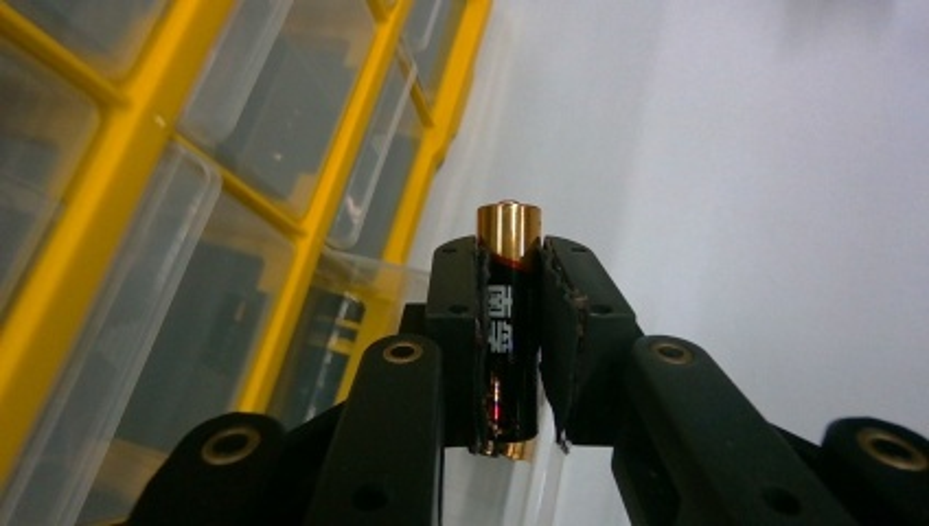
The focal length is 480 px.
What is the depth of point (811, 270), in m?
0.284
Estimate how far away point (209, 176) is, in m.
0.147
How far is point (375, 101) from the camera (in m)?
0.244
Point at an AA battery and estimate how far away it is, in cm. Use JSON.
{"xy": [507, 220], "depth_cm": 9.6}
